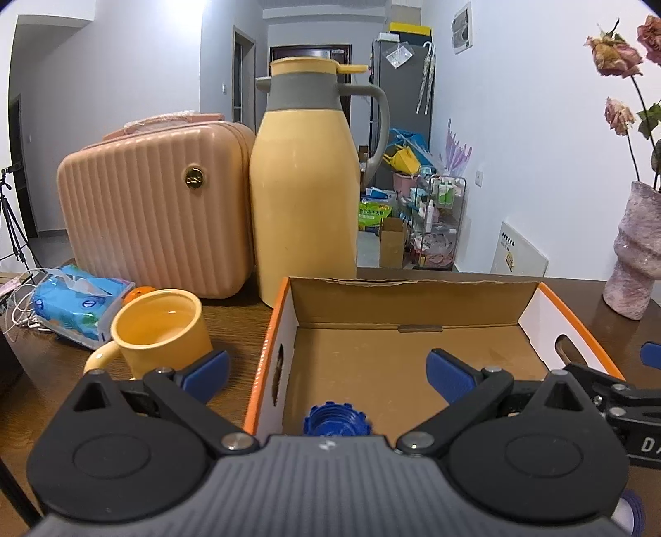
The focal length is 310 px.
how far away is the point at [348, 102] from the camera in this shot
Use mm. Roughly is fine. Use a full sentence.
The z-distance from the camera to the point at [348, 102] is 3942 mm.
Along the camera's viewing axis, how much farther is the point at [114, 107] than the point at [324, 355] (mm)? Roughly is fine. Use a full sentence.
Subtracting the depth of the point at [324, 355] from that of the point at [114, 107] gives 1738 mm.
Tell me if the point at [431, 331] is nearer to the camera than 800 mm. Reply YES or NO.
YES
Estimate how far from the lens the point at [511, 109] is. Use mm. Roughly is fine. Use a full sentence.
The range from the camera to the point at [511, 109] is 1141 mm.
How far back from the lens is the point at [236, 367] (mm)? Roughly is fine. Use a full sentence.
Measured from the camera, the point at [236, 367] is 314 mm away.
